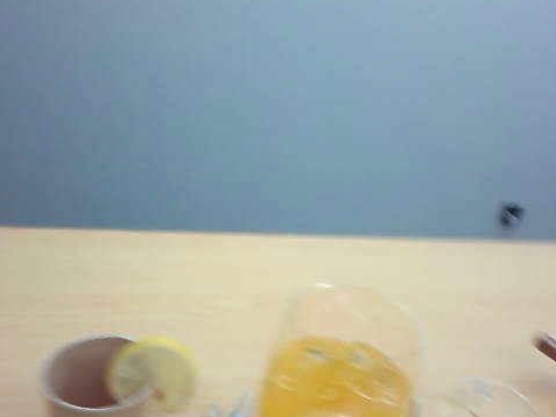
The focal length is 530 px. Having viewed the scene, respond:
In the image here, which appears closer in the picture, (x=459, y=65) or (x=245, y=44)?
(x=245, y=44)

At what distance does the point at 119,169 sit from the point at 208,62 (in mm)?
471

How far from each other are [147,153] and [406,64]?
945mm

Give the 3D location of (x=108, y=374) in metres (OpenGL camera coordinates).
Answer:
(-0.112, -0.110, -0.346)

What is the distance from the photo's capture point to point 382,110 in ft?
6.335

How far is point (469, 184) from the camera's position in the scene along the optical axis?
217.0 cm

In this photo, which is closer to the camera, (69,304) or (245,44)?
(69,304)

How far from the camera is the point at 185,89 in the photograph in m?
1.740

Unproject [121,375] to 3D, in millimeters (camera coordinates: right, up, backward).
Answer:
(-104, -111, -346)

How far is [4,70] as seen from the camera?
1.616 m

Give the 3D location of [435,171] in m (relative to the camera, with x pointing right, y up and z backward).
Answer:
(0.619, 0.144, -2.104)

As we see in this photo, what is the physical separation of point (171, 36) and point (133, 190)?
0.537 metres

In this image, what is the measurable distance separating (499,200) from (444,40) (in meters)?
0.755

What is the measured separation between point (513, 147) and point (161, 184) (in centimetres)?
138.5

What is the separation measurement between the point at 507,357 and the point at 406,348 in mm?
119

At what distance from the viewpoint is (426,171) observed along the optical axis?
6.867ft

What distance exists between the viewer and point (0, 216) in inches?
71.43

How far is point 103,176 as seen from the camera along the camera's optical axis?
1.810m

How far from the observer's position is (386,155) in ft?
6.617

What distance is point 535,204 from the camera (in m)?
2.304

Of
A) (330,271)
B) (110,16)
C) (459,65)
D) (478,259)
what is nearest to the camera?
(330,271)

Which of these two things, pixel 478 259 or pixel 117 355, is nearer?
pixel 117 355

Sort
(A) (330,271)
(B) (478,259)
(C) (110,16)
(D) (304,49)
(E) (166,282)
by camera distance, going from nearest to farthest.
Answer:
(E) (166,282)
(A) (330,271)
(B) (478,259)
(C) (110,16)
(D) (304,49)
